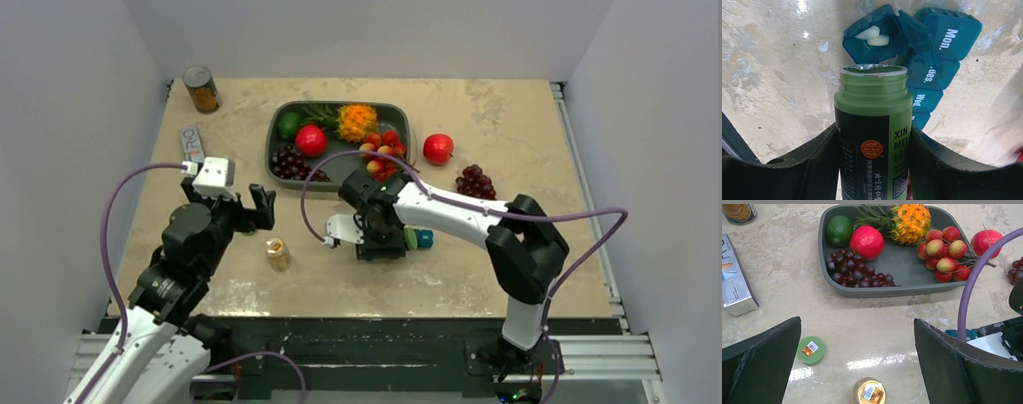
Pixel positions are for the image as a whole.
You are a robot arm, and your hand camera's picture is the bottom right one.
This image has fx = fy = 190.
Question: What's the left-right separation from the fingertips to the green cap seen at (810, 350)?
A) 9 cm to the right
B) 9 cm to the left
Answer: B)

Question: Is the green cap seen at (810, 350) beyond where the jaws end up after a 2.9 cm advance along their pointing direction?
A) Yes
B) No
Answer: A)

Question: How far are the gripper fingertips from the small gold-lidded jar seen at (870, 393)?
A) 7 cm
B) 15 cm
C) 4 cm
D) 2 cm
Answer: B)

